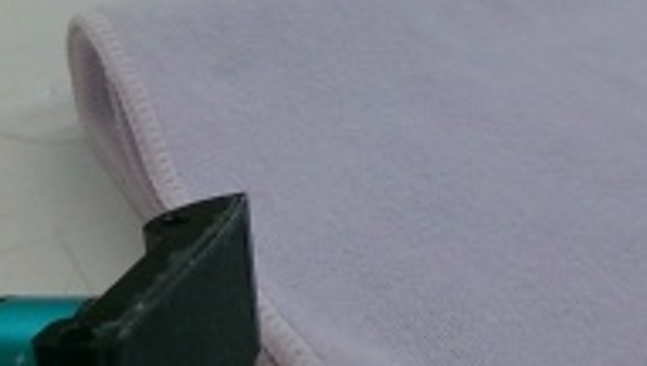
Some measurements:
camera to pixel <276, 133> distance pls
8 in
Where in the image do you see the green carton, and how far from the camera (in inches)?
not in frame
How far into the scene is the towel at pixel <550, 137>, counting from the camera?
9 in
